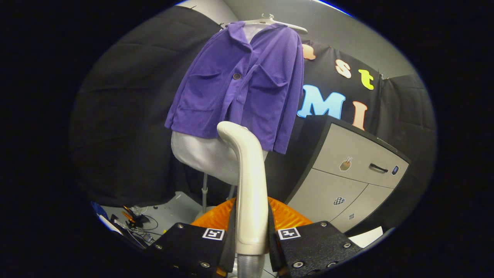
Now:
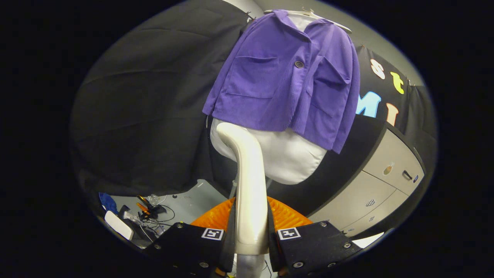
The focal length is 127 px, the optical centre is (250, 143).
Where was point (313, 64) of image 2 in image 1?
[247, 74]
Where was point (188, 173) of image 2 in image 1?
[166, 185]
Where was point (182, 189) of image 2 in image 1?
[161, 201]
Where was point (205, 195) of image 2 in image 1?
[184, 205]
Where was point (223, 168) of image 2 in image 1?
[197, 180]
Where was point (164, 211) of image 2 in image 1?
[148, 220]
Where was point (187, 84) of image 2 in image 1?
[159, 99]
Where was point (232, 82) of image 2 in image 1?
[185, 98]
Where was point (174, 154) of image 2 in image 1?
[150, 166]
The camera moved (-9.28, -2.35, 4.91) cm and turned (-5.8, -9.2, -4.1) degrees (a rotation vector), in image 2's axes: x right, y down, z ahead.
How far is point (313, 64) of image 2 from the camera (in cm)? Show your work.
Same point in image 1: (247, 74)
Lens distortion: too large to triangulate
Depth ≈ 21.3 cm
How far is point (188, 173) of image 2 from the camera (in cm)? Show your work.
Same point in image 1: (166, 185)
Lens distortion: too large to triangulate
Depth ≈ 108.5 cm
